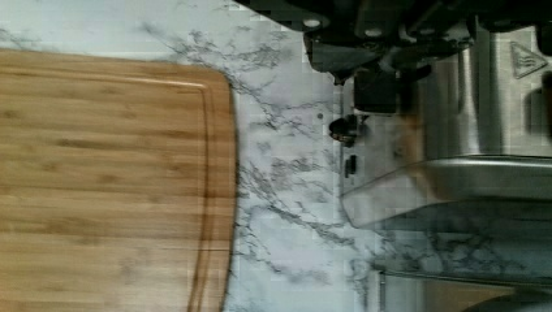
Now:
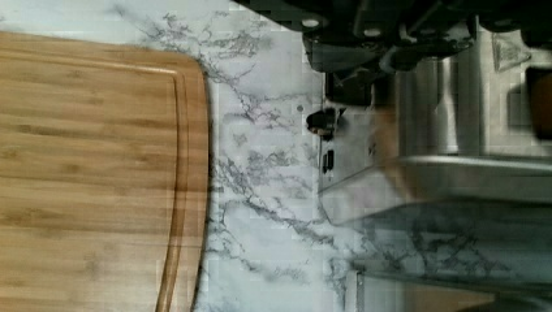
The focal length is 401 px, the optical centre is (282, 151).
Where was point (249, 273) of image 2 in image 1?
[274, 275]
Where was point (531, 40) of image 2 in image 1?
[542, 47]
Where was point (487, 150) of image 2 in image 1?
[508, 151]
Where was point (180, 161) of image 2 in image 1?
[209, 169]
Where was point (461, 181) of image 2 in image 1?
[483, 181]
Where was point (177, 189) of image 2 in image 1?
[207, 195]
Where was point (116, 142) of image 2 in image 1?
[148, 152]
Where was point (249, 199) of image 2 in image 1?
[273, 204]
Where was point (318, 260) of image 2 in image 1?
[339, 262]
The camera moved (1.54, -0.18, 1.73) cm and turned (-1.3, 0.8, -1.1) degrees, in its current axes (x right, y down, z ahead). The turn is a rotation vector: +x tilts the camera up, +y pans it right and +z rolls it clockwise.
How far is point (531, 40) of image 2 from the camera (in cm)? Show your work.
In image 1: (542, 47)
Lens distortion: small
With the camera's turn undone = (542, 47) rotated by (1.3, -0.8, 1.1) degrees = (538, 43)
Parallax in x = 538 - 531 = 7 px, too small to triangulate
Depth by eye ≈ 19.5 cm
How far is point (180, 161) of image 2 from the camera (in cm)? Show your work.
In image 1: (209, 169)
Lens distortion: small
With the camera's turn undone = (209, 169) rotated by (1.3, -0.8, 1.1) degrees = (203, 158)
Parallax in x = 203 - 180 = 23 px
Pixels from centre = 203 - 282 = -79 px
Depth = (focal length * move right - pixels from centre * move ahead) / parallax = (401 * 1.54 - (-79) * 1.73) / 23 = (617.54 - (-136.67)) / 23 = 754.21 / 23 = 32.8 cm
